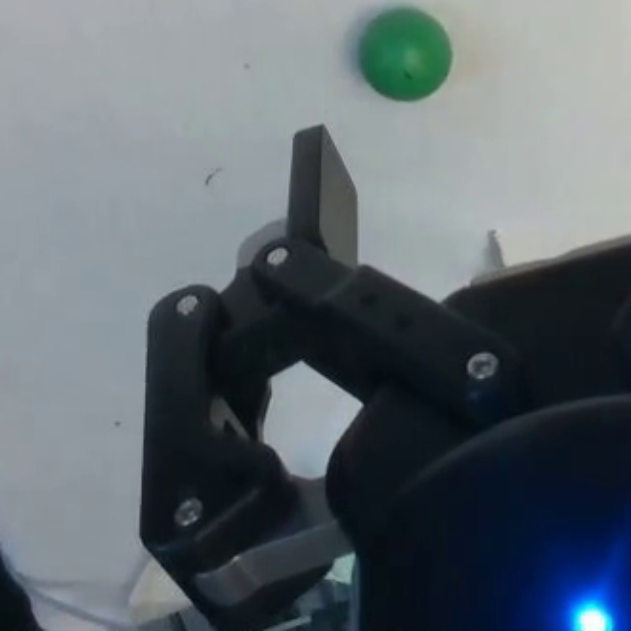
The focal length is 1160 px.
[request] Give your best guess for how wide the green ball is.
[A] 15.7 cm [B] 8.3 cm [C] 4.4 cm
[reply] C
